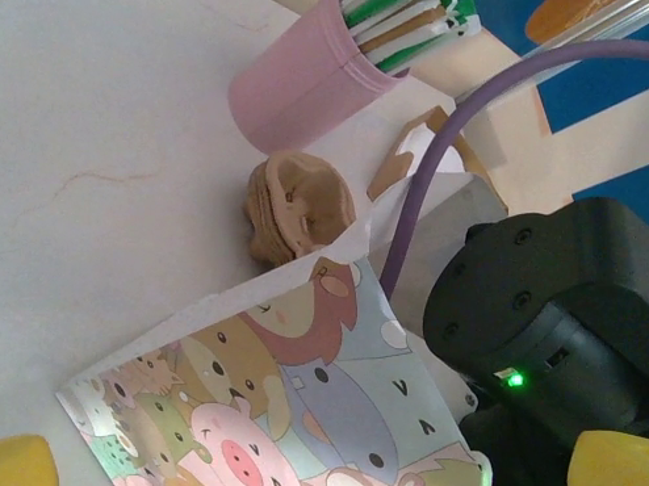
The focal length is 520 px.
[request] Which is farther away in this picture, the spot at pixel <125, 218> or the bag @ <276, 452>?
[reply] The spot at pixel <125, 218>.
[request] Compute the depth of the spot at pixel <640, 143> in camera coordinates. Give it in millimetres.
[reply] 800 millimetres.
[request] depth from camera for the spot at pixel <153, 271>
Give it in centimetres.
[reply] 40.2 centimetres.
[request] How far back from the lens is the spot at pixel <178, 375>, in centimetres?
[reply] 23.1 centimetres.
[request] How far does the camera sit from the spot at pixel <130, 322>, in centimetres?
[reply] 37.4 centimetres.
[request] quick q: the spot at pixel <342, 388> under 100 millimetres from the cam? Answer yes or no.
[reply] No.
